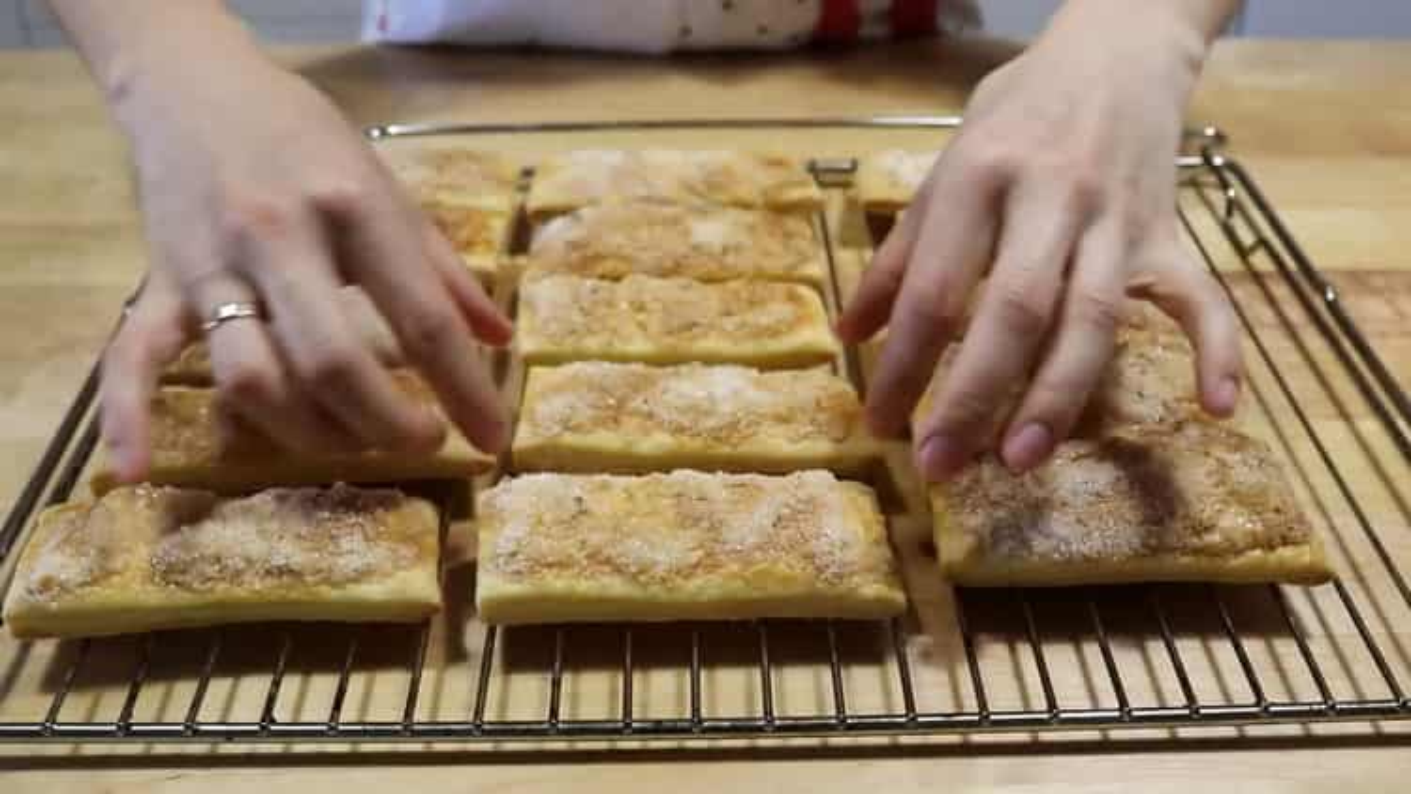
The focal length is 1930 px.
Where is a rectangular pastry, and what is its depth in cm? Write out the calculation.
Location: (683, 550)
Edge pixels: (480, 546), (890, 550)
Apparent size = √((890 - 480)² + (550 - 546)²) = 410 px
Physical size ≈ 11.7 cm
Depth = focal length · physical size / apparent size = 1930 · 11.7 / 410 = 55.1 cm
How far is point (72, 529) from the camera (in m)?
0.553
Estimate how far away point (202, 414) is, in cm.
59.5
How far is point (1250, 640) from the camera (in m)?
0.556
